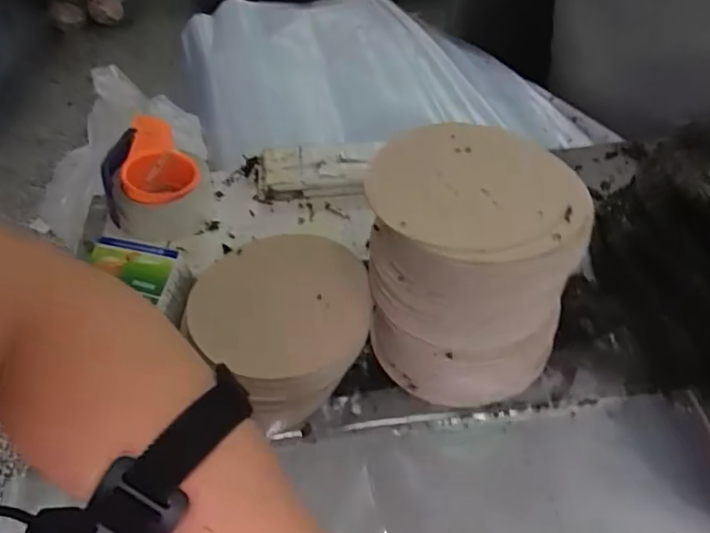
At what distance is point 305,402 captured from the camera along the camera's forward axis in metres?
0.49

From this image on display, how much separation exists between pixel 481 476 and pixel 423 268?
18.1 centimetres

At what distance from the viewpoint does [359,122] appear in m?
1.09

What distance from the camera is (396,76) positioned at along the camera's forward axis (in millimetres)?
1018

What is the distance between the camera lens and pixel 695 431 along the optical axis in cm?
49.7

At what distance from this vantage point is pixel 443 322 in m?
0.46

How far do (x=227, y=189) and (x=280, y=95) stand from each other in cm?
51.8

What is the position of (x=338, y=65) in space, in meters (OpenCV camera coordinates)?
(-0.029, -0.356, 1.068)

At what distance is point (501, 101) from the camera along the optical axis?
0.98 metres

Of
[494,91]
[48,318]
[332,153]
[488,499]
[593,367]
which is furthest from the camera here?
[494,91]

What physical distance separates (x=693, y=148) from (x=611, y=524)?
1.129 feet

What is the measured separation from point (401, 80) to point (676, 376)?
2.195 ft

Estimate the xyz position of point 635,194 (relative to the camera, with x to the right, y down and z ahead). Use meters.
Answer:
(0.269, -0.069, 0.574)

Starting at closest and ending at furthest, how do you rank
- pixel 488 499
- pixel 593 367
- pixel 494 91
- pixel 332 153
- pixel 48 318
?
pixel 48 318 → pixel 488 499 → pixel 593 367 → pixel 332 153 → pixel 494 91

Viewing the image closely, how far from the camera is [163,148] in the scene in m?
0.68

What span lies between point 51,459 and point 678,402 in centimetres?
48.4

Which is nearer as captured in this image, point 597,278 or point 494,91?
point 597,278

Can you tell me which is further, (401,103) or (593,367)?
(401,103)

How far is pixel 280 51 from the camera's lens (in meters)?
1.12

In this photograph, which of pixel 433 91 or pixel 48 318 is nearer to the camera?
pixel 48 318

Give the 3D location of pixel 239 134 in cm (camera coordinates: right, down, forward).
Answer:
(-23.3, -26.7, 122.4)

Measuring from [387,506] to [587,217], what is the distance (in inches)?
10.80

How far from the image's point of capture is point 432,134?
52.8 cm
